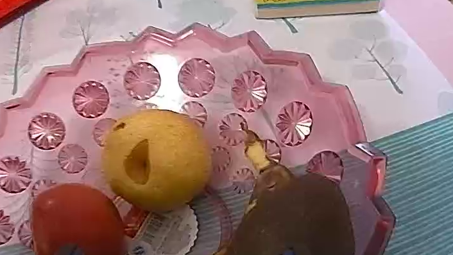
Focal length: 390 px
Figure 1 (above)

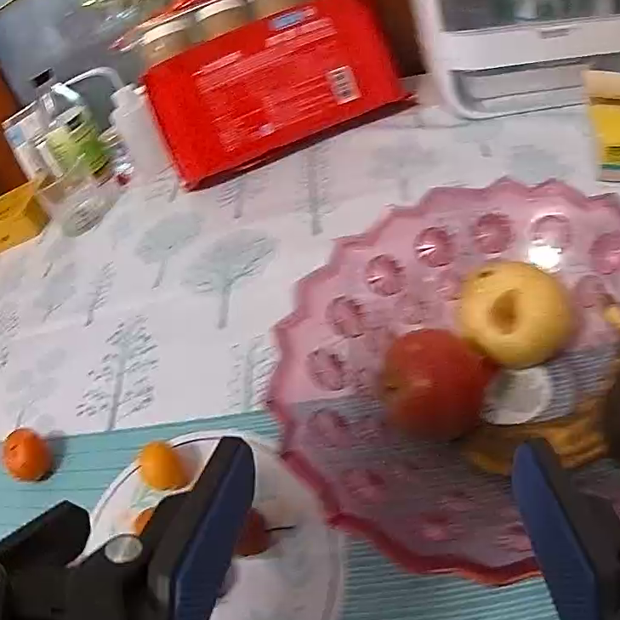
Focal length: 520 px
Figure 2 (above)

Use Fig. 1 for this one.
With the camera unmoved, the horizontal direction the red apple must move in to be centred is right.
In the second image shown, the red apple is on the right.
